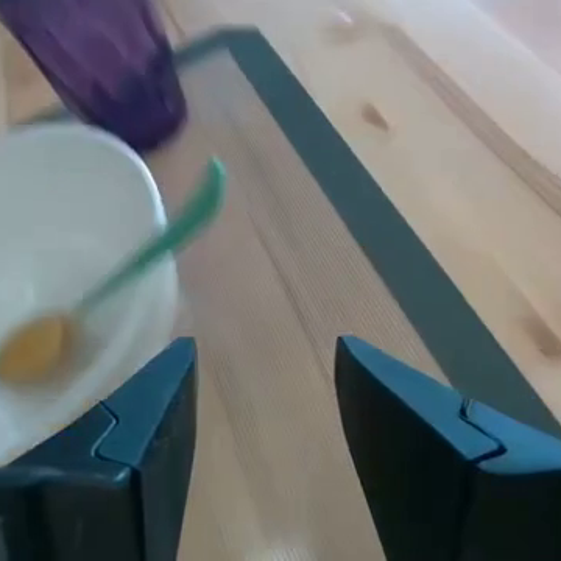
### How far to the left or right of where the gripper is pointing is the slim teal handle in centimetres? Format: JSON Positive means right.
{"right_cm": -1.8}

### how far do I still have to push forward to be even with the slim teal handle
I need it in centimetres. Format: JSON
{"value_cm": 4.8}

